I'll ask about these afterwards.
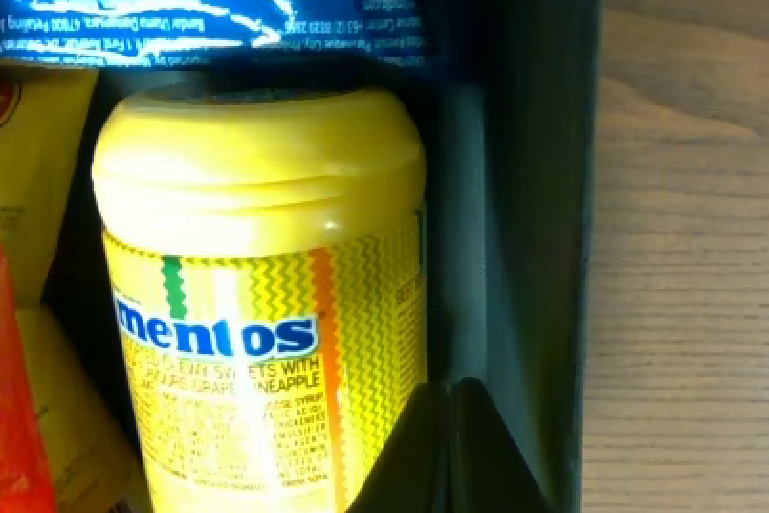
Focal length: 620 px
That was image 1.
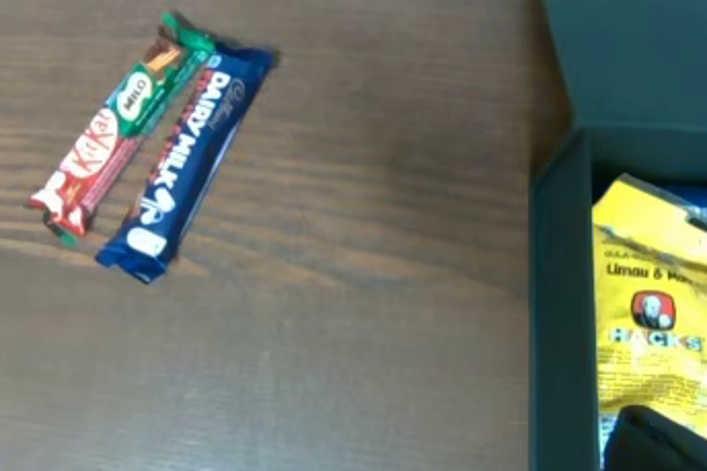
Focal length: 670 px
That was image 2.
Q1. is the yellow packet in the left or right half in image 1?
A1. left

